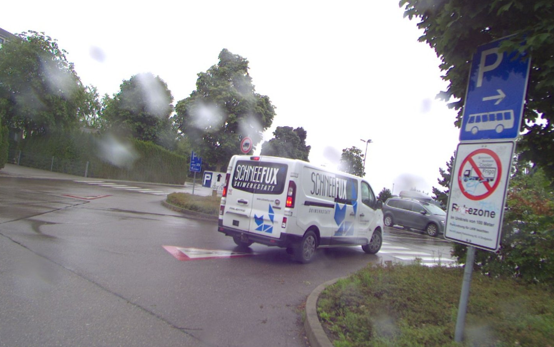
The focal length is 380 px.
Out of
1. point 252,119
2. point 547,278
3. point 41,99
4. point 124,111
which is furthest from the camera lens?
point 124,111

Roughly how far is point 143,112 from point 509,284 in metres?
38.5

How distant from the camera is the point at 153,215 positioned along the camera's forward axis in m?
11.8

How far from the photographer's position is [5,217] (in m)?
8.26

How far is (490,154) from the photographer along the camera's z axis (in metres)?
3.35

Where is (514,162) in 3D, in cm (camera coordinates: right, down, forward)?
(194, -8, 316)

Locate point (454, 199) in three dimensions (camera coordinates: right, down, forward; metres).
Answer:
(1.68, 0.24, 3.64)

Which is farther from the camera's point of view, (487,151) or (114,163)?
(114,163)

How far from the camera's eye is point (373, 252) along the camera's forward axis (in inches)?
409

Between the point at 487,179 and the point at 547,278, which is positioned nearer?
the point at 487,179

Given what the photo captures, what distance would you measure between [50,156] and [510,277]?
26536mm

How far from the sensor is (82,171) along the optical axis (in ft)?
80.3

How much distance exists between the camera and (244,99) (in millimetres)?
14572

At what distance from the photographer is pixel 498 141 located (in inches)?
131

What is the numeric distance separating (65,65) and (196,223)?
2005cm

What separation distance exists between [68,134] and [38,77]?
3.78 meters

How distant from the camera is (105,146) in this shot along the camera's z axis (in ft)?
85.6

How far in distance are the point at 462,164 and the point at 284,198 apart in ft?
12.5

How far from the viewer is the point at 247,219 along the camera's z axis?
7376 mm

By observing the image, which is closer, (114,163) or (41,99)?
(41,99)

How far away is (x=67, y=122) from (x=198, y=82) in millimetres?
15983

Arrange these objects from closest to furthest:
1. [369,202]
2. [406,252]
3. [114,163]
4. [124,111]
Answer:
[369,202]
[406,252]
[114,163]
[124,111]

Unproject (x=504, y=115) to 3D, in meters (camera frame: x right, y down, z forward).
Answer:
(1.94, -0.47, 3.30)
